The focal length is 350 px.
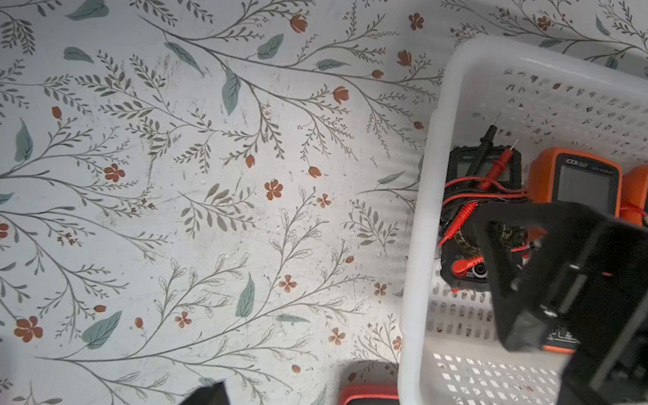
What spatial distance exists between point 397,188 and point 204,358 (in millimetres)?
215

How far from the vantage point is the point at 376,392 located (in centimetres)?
28.9

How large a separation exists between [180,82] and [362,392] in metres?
0.295

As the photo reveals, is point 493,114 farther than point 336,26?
No

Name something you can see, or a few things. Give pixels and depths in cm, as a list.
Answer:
- basket (435, 134): 22.9 cm

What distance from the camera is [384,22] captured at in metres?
0.346

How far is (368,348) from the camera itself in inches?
12.48

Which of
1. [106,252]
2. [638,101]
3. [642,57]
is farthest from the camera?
[642,57]

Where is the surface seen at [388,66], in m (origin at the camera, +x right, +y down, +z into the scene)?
(0.065, -0.126, 0.341)

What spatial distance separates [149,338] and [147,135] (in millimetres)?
159

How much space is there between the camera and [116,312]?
12.60 inches

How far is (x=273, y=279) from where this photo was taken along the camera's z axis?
0.322m

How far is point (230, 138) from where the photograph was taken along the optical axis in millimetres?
334

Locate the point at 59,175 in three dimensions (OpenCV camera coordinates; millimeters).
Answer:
(-209, -21, 331)

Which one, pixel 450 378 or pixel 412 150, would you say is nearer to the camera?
pixel 450 378

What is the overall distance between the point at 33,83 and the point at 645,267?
437 millimetres

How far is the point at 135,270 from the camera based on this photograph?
32.3 cm

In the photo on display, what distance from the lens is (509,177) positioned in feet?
0.954
